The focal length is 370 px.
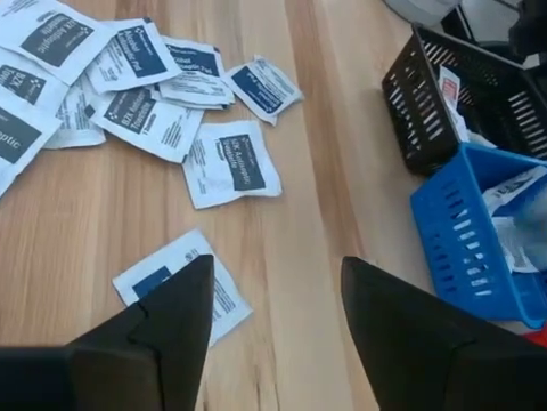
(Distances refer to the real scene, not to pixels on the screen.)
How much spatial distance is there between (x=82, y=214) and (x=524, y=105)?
385 mm

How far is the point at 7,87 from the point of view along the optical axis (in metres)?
0.17

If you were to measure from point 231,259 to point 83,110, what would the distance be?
0.358ft

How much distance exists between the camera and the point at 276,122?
9.88 inches

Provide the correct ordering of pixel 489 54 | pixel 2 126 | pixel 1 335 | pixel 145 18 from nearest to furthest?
pixel 1 335 → pixel 2 126 → pixel 145 18 → pixel 489 54

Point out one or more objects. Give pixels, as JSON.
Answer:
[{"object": "single packet", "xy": [189, 251]}]

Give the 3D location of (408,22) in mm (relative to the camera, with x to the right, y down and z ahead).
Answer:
(144, -196, 408)

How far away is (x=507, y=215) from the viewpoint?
1.093ft

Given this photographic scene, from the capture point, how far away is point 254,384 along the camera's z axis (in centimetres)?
17.5

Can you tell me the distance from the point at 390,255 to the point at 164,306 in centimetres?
20.9

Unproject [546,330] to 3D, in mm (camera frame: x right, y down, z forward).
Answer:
(142, 65, 205)

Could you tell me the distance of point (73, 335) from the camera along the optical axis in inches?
5.70

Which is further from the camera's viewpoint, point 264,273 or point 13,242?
point 264,273

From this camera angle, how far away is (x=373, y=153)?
29.0cm

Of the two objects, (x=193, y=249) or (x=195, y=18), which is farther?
(x=195, y=18)

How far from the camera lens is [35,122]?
166 mm

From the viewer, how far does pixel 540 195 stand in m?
0.32

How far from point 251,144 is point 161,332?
178mm
